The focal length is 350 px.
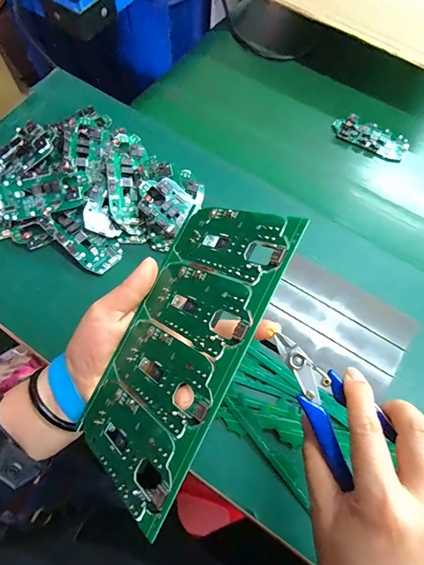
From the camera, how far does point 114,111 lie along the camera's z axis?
459 mm

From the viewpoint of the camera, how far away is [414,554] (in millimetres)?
175

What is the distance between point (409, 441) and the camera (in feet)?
0.646

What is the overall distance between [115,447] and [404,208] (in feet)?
1.321

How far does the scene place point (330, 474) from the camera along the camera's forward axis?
22.0 cm

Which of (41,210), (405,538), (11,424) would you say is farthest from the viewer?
(41,210)

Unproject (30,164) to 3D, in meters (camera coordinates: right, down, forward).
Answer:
(-0.199, -0.129, 0.384)

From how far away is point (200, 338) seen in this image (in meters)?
0.215

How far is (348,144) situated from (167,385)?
0.404 meters

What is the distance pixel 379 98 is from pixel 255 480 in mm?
546

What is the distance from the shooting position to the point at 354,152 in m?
0.457

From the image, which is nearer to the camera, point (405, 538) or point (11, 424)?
point (405, 538)

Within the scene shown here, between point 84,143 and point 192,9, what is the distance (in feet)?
1.803

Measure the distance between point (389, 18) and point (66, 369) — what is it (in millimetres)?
548

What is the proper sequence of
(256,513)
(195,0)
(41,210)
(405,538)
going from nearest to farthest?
1. (405,538)
2. (256,513)
3. (41,210)
4. (195,0)

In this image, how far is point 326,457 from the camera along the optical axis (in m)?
0.224

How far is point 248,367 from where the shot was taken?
33.6cm

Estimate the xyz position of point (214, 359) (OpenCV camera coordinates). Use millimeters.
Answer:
(1, 44, 201)

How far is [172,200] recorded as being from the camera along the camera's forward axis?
374mm

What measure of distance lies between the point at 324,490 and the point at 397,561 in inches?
1.93

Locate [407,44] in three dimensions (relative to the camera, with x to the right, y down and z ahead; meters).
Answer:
(0.244, -0.296, 0.437)

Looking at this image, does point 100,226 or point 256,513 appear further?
point 100,226

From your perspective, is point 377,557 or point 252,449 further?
point 252,449
